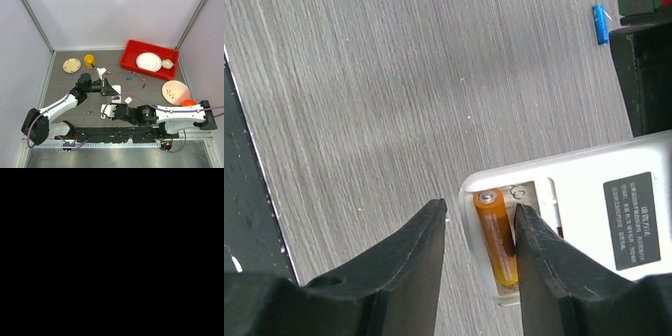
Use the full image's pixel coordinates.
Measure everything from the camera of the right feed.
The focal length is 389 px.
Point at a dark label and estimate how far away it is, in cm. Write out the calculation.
Position in the image: (632, 214)
Opposite edges: (609, 224), (655, 218)
Size in pixels = √((655 − 609)² + (224 − 218)²) = 46 px
Real size ≈ 1.7 cm
Distance = focal length × real size / size in pixels = 389 × 1.7 / 46 = 14.4 cm
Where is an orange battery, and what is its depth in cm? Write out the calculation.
Position in the image: (496, 240)
Opposite edges: (487, 189), (506, 287)
Size in pixels = √((506 − 487)² + (287 − 189)²) = 100 px
Real size ≈ 3.8 cm
Distance = focal length × real size / size in pixels = 389 × 3.8 / 100 = 14.8 cm
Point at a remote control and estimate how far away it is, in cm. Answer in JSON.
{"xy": [603, 203], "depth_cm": 13.3}
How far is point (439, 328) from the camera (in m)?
0.35
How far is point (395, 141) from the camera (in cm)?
32.1
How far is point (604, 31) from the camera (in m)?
0.42
